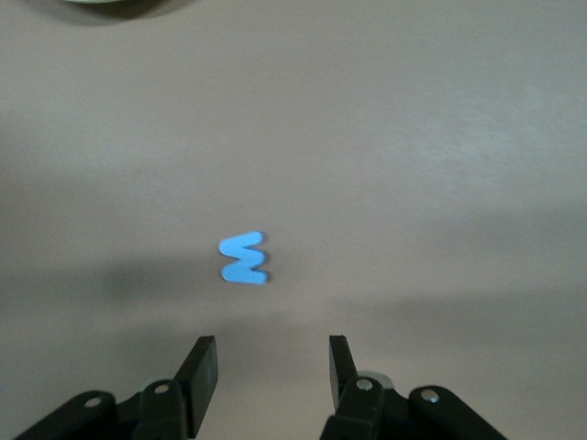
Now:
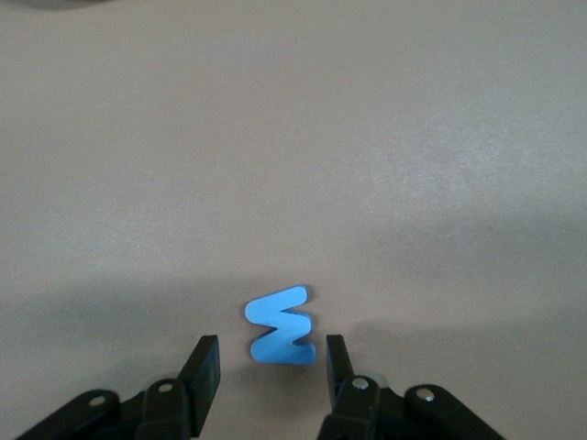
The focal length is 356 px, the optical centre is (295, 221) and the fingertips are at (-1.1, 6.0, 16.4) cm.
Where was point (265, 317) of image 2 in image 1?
[232, 251]
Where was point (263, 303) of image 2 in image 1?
[231, 241]
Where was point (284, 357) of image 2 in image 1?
[244, 278]
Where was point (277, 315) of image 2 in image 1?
[240, 250]
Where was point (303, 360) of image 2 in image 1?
[256, 281]
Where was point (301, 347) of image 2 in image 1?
[256, 273]
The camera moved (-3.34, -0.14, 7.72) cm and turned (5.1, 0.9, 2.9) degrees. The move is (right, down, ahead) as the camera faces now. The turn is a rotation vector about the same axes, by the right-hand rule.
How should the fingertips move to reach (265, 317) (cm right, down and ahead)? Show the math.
In image 1: (232, 251)
Lens distortion: small
With the camera's turn undone = (232, 251) rotated by (-5.1, -0.9, -2.9) degrees = (228, 287)
Disparity in x = 228 − 265 = -37 px
Pixels from centre = 228 − 295 = -67 px
Depth = (focal length × move right − pixels from centre × move ahead) ÷ disparity = (356 × (-3.34) − (-67) × 7.72) ÷ (-37) = (-1189.04 − (-517.24)) ÷ (-37) = -671.8 ÷ (-37) = 18.2 cm
Right of the camera = (x − centre x) × depth ÷ focal length = (265 − 295) × 18.2 ÷ 356 = -1.5 cm
Down from the camera = (y − centre y) × depth ÷ focal length = (317 − 221) × 18.2 ÷ 356 = 4.9 cm
Offset = (right, down, depth) − fingertips = (-1.5, 4.9, 18.2) − (-1.1, 6.0, 16.4) = (-0.4, -1.1, 1.8) cm
Would the fingertips close on that exact spot? no
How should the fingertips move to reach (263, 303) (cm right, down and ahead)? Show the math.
In image 1: (231, 241)
Lens distortion: small
With the camera's turn undone = (231, 241) rotated by (-5.1, -0.9, -2.9) degrees = (226, 277)
Disparity in x = 226 − 263 = -37 px
Pixels from centre = 226 − 295 = -69 px
Depth = (focal length × move right − pixels from centre × move ahead) ÷ disparity = (356 × (-3.34) − (-69) × 7.72) ÷ (-37) = (-1189.04 − (-532.68)) ÷ (-37) = -656.36 ÷ (-37) = 17.7 cm
Right of the camera = (x − centre x) × depth ÷ focal length = (263 − 295) × 17.7 ÷ 356 = -1.6 cm
Down from the camera = (y − centre y) × depth ÷ focal length = (303 − 221) × 17.7 ÷ 356 = 4.1 cm
Offset = (right, down, depth) − fingertips = (-1.6, 4.1, 17.7) − (-1.1, 6.0, 16.4) = (-0.5, -1.9, 1.3) cm
Would the fingertips close on that exact spot? no
